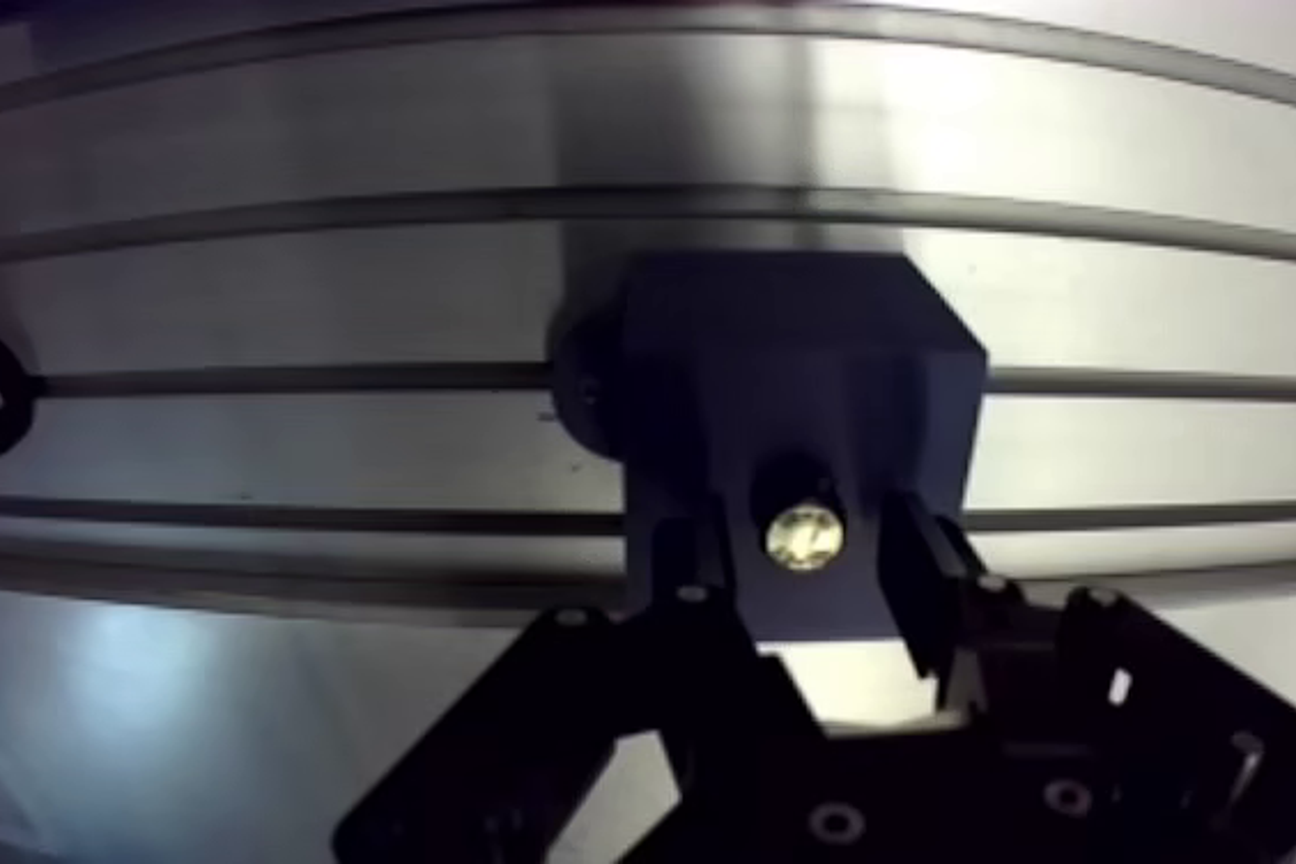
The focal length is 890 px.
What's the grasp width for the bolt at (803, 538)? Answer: 0.6 in
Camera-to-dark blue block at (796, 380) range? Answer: 6.7 in
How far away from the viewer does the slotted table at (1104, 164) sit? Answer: 8.4 in
